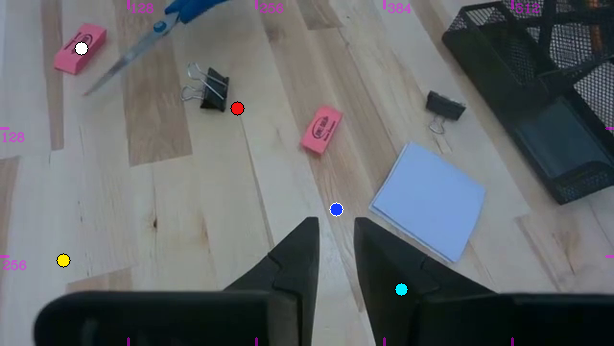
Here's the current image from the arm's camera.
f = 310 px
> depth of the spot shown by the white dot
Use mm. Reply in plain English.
Roughly 262 millimetres.
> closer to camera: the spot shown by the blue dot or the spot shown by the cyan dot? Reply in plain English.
That would be the spot shown by the cyan dot.
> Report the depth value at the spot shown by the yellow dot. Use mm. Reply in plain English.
That's 202 millimetres.
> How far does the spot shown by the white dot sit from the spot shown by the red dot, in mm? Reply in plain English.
Straight line: 141 millimetres.
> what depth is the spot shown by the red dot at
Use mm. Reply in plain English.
I'd estimate 267 millimetres.
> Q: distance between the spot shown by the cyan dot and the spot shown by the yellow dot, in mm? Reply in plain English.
That's roughly 226 millimetres.
